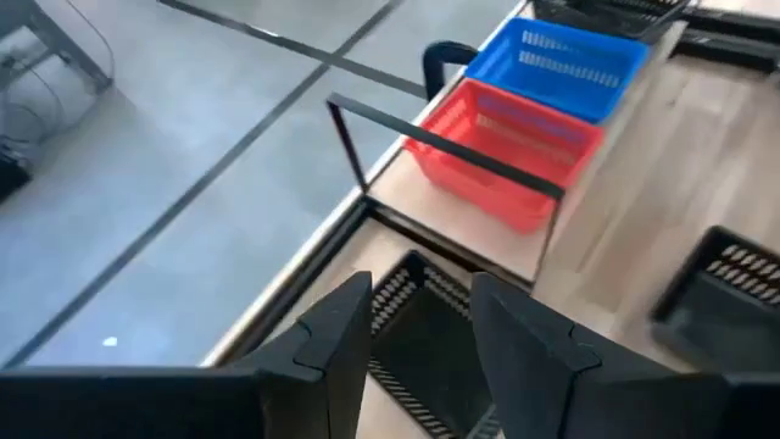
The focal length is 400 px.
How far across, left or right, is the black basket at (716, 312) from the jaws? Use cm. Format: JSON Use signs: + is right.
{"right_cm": 28.2}
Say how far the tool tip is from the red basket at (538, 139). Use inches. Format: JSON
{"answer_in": 13.9}
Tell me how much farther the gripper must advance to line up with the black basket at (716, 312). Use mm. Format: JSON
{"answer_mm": 210}
